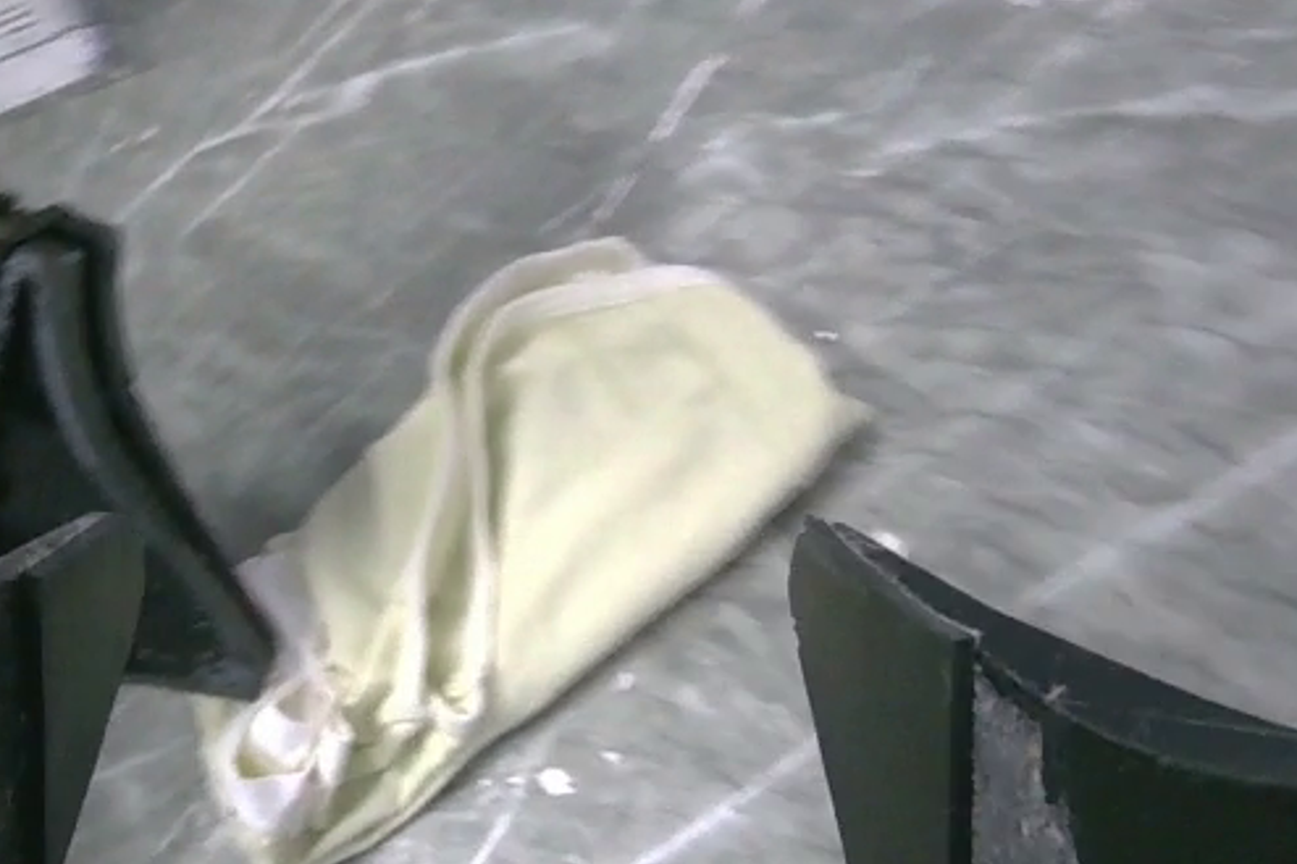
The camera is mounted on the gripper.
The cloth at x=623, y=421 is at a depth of 282mm.
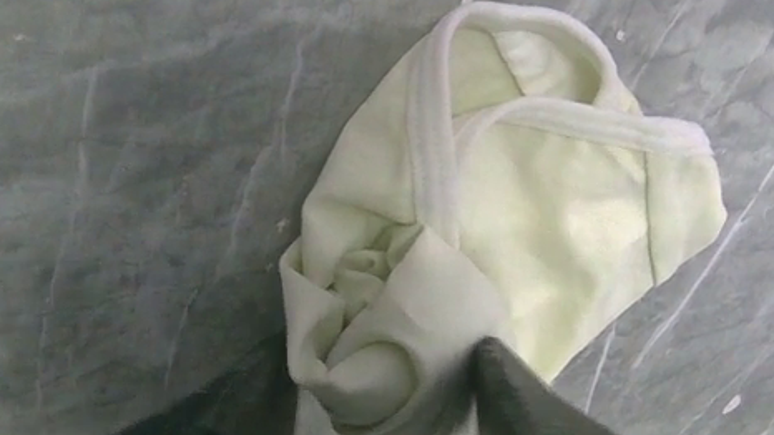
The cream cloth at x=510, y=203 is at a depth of 156mm.
